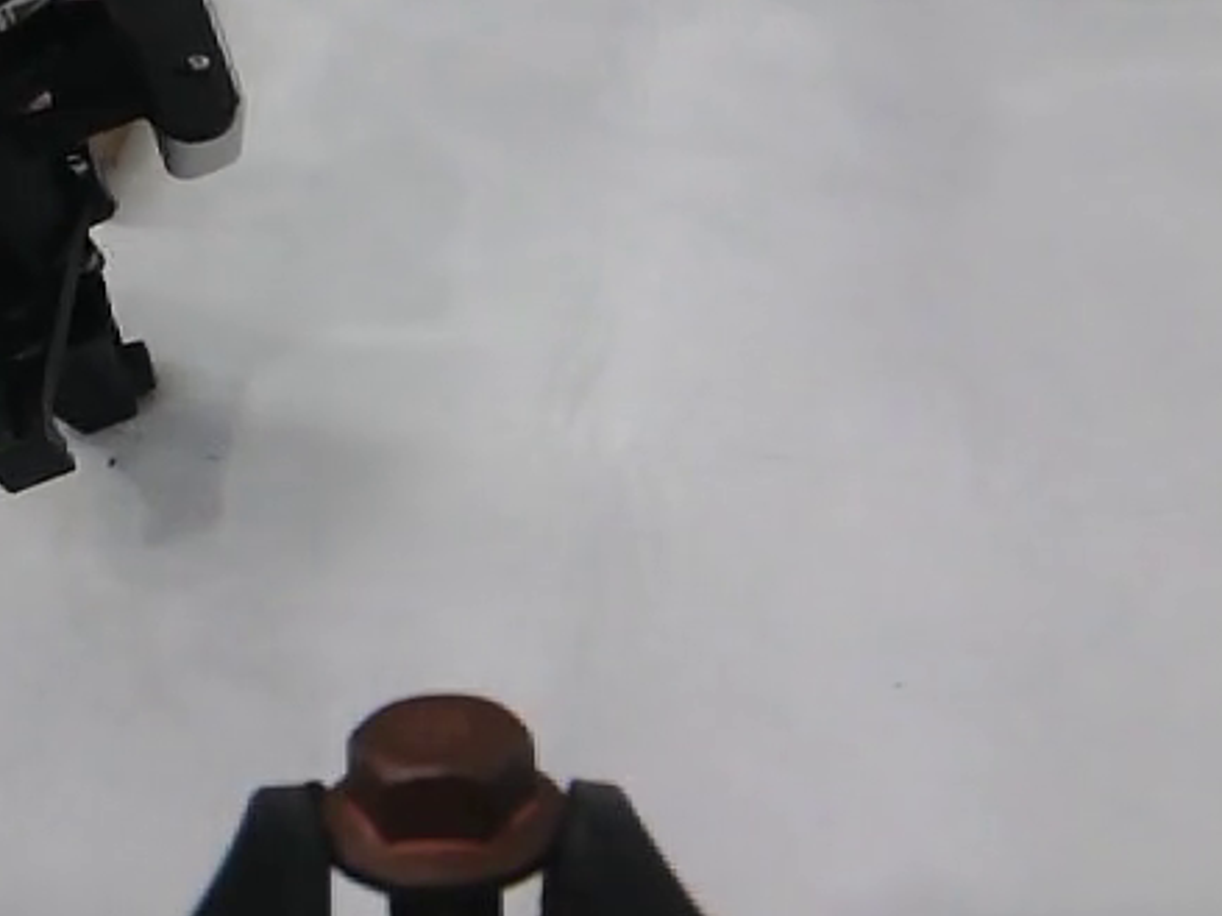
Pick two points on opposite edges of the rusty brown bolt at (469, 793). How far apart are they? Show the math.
True size ≈ 1.8 cm
Opposite edges: (329, 793), (560, 793)
Apparent size = 560 - 329 = 231 px
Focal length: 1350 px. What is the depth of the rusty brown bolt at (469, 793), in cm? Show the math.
Depth = focal length × true size / apparent size = 1350 × 1.8 / 231 = 10.5 cm
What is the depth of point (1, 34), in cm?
32.3
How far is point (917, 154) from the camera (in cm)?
54.9
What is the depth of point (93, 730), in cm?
40.4
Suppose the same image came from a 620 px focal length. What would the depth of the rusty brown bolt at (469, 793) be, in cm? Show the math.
Depth = focal length × true size / apparent size = 620 × 1.8 / 231 = 4.8 cm
